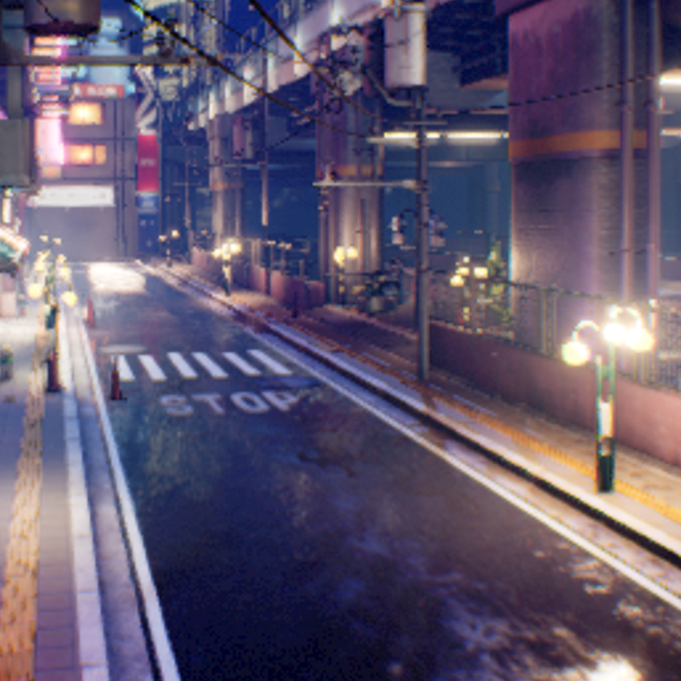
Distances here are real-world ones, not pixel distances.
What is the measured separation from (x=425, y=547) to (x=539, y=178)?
34.7ft

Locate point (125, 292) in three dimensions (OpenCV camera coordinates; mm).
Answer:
(-9880, -2202, 37698)

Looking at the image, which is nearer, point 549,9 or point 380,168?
point 549,9

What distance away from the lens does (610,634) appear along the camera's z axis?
8.98m

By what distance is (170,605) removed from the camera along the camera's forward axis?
8769 mm

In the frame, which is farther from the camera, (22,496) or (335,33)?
(335,33)

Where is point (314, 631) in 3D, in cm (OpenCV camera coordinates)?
(-35, 266, 851)

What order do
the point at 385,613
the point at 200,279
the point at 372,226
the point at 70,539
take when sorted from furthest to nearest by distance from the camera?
the point at 200,279 > the point at 372,226 > the point at 70,539 > the point at 385,613

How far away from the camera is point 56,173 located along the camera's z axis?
48.5 metres

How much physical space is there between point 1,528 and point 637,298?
13049 millimetres

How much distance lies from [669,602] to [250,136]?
1029 inches

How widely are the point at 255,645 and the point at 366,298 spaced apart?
70.7 feet

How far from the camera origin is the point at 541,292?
16.0 metres

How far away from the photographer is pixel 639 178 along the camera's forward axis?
17.8 meters

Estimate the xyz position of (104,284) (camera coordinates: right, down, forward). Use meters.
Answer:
(-11.94, -2.81, 41.32)

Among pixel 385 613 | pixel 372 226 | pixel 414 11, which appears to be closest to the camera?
pixel 385 613

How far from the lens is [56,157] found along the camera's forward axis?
118 ft

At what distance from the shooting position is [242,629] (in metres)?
8.44

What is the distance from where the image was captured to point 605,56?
1702 centimetres

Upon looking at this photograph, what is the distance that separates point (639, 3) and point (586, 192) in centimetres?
371

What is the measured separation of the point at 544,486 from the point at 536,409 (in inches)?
156

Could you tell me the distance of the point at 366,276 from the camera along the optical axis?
3123 centimetres

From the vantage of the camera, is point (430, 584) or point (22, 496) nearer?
point (430, 584)
